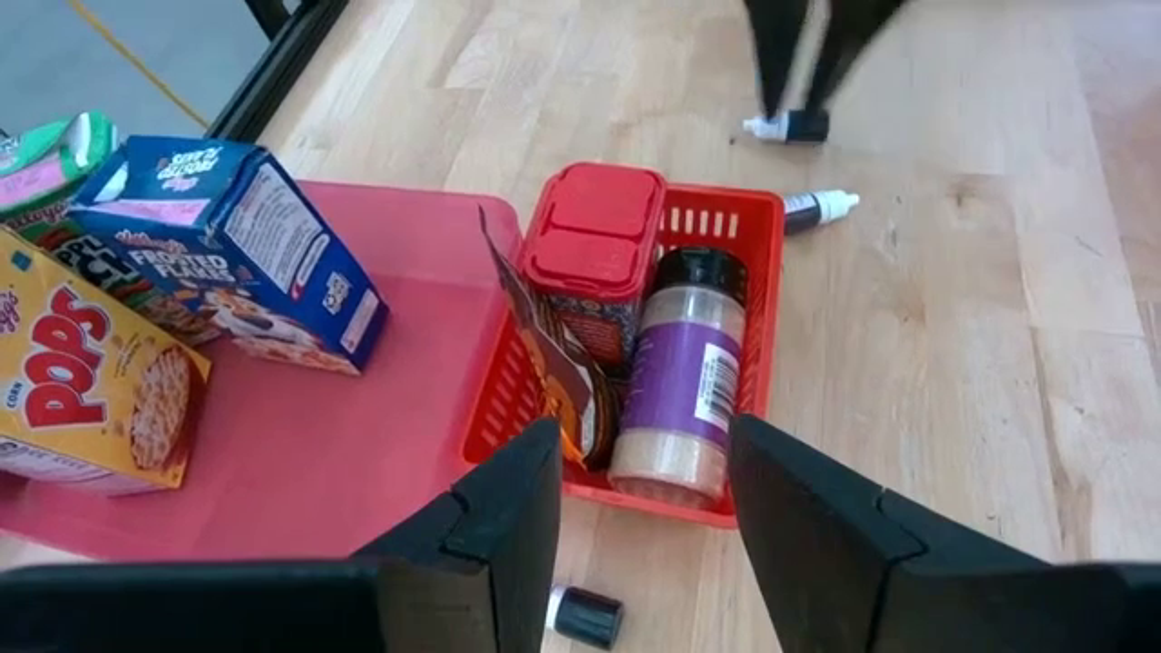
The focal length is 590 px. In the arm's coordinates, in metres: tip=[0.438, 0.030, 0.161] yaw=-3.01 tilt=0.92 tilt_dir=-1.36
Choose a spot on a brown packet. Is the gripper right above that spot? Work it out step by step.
Brown packet: pixel (583, 405)
Spot straight below the gripper: (650, 587)
Gap right in the image ≈ -0.018 m
Gap up in the image ≈ 0.038 m
Image right, in the arm's axes = (cos(yaw), sin(yaw)) = (cos(-3.01), sin(-3.01)) = (-0.991, -0.131)
Image up, in the arm's axes = (-sin(yaw), cos(yaw)) = (0.131, -0.991)
Move = gap right · image right + gap up · image up = -0.018 · (-0.991, -0.131) + 0.038 · (0.131, -0.991) = (0.023, -0.035) m
Goal = tip + move = (0.438, 0.030) + (0.023, -0.035) = (0.461, -0.005) m
Distance to move = √(0.023² + (-0.035)²) = 0.042 m
Lined up (within 0.02 m)? 0.042 ≥ 0.02, so no
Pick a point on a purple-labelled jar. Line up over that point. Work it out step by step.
Purple-labelled jar: pixel (666, 468)
Spot straight below the gripper: (650, 587)
Gap right in the image ≈ 0.008 m
Gap up in the image ≈ 0.033 m
Image right, in the arm's axes = (cos(yaw), sin(yaw)) = (cos(-3.01), sin(-3.01)) = (-0.991, -0.131)
Image up, in the arm's axes = (-sin(yaw), cos(yaw)) = (0.131, -0.991)
Move = gap right · image right + gap up · image up = 0.008 · (-0.991, -0.131) + 0.033 · (0.131, -0.991) = (-0.004, -0.034) m
Goal = tip + move = (0.438, 0.030) + (-0.004, -0.034) = (0.434, -0.004) m
Distance to move = √((-0.004)² + (-0.034)²) = 0.034 m
Lined up to begin with (within 0.02 m)? 0.034 ≥ 0.02, so no
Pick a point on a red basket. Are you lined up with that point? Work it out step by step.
Red basket: pixel (728, 218)
Spot straight below the gripper: (650, 587)
Gap right in the image ≈ 0.046 m
Gap up in the image ≈ 0.153 m
Image right, in the arm's axes = (cos(yaw), sin(yaw)) = (cos(-3.01), sin(-3.01)) = (-0.991, -0.131)
Image up, in the arm's axes = (-sin(yaw), cos(yaw)) = (0.131, -0.991)
Move = gap right · image right + gap up · image up = 0.046 · (-0.991, -0.131) + 0.153 · (0.131, -0.991) = (-0.026, -0.158) m
Goal = tip + move = (0.438, 0.030) + (-0.026, -0.158) = (0.412, -0.128) m
Distance to move = √((-0.026)² + (-0.158)²) = 0.160 m
Lined up (within 0.02 m)? 0.160 ≥ 0.02, so no
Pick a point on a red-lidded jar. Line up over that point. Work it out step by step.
Red-lidded jar: pixel (586, 256)
Spot straight below the gripper: (650, 587)
Gap right in the image ≈ -0.017 m
Gap up in the image ≈ 0.105 m
Image right, in the arm's axes = (cos(yaw), sin(yaw)) = (cos(-3.01), sin(-3.01)) = (-0.991, -0.131)
Image up, in the arm's axes = (-sin(yaw), cos(yaw)) = (0.131, -0.991)
Move = gap right · image right + gap up · image up = -0.017 · (-0.991, -0.131) + 0.105 · (0.131, -0.991) = (0.031, -0.102) m
Goal = tip + move = (0.438, 0.030) + (0.031, -0.102) = (0.469, -0.072) m
Distance to move = √(0.031² + (-0.102)²) = 0.107 m
Lined up to begin with (within 0.02 m)? 0.107 ≥ 0.02, so no
